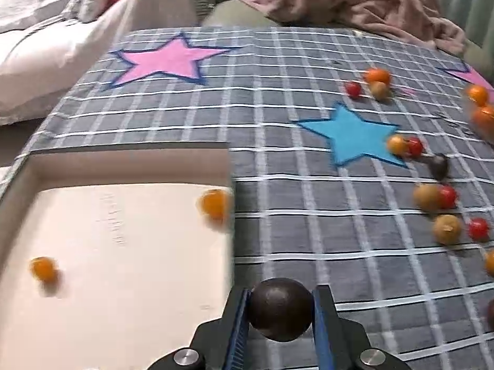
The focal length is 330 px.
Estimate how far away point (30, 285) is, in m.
0.19
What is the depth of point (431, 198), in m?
0.27
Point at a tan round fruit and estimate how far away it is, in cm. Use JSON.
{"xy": [446, 228], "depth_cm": 24.5}
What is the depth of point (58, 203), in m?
0.25
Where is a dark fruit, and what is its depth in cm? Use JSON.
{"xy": [281, 304], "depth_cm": 10.7}
